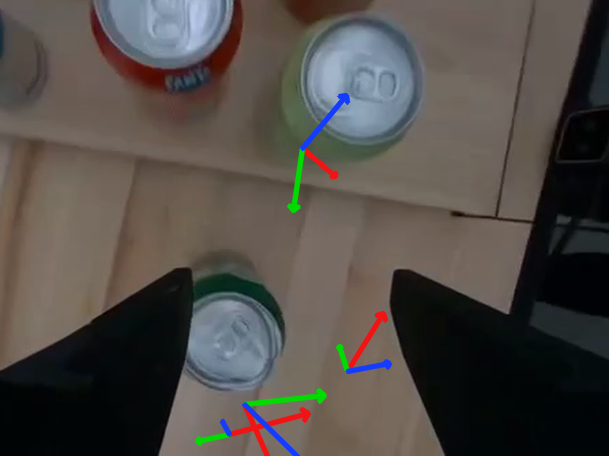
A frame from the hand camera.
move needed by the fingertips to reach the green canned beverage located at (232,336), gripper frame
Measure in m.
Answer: 0.022 to the left / 0.081 down / 0.095 forward
